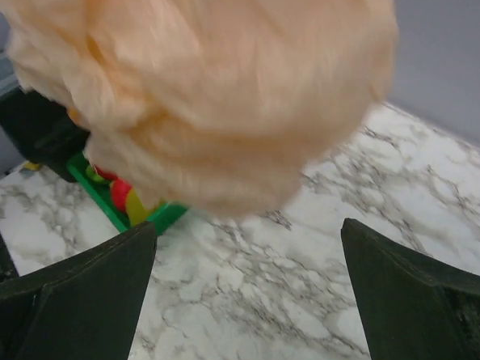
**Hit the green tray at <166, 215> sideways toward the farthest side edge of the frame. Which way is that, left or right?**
right

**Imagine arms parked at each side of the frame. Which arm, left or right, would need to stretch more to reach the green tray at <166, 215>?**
right

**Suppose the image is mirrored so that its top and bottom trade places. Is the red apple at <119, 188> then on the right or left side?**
left

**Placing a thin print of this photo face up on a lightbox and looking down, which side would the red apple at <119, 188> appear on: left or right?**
left

